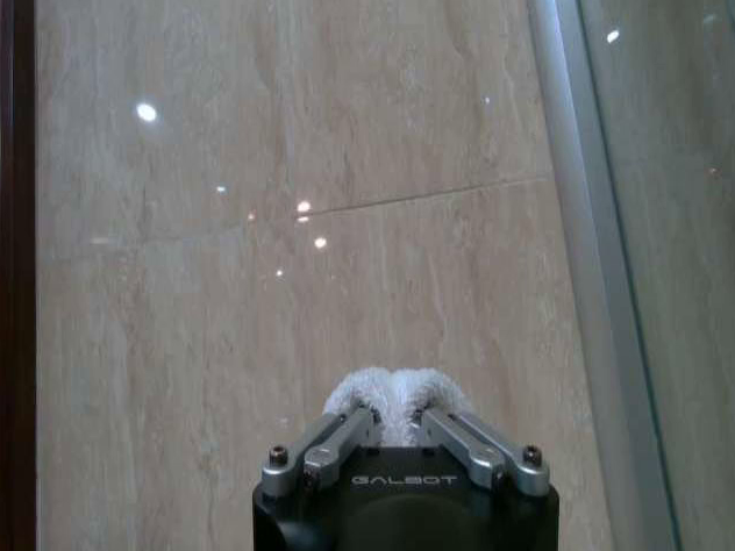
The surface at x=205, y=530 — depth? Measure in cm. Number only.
32.5
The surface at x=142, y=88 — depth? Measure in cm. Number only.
38.5
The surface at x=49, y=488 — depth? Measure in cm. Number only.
33.3
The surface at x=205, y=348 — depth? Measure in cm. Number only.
34.7
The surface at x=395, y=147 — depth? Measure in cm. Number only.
37.0
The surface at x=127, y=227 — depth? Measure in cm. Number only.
36.5
